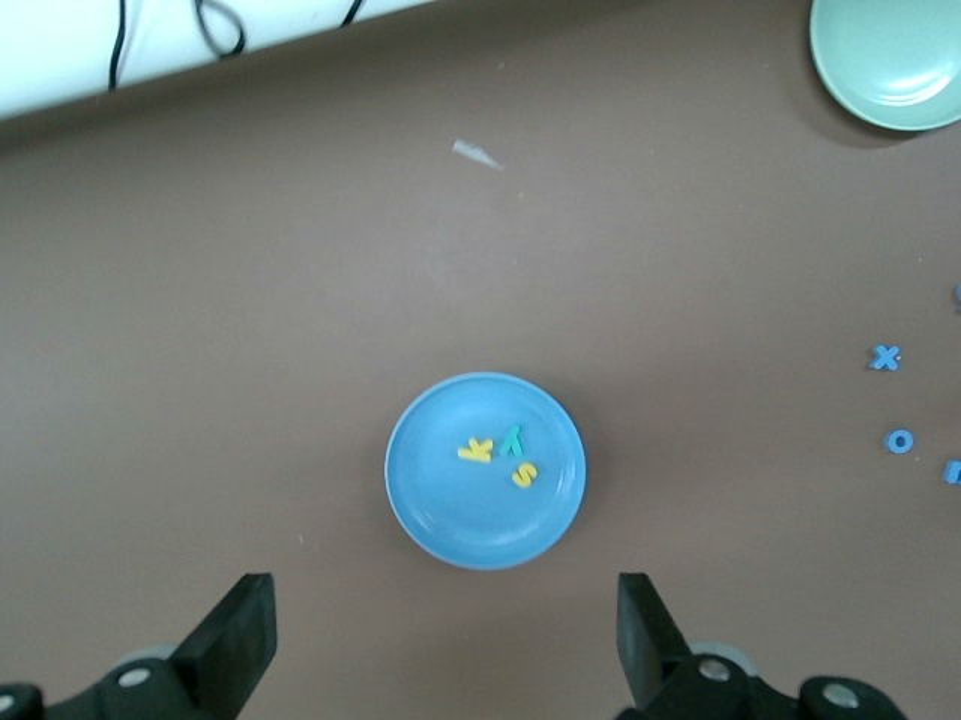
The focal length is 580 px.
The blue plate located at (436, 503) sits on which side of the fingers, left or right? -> left
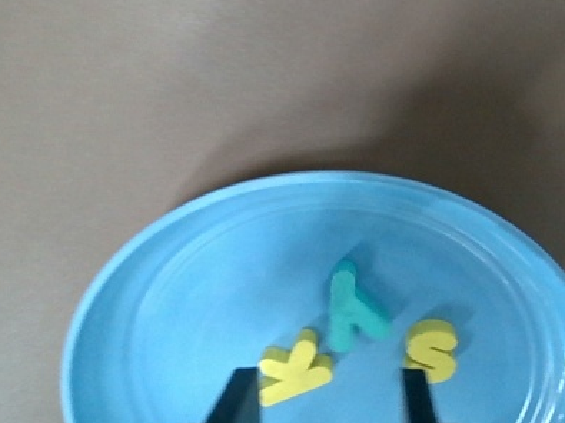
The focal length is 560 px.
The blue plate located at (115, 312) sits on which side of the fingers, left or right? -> left
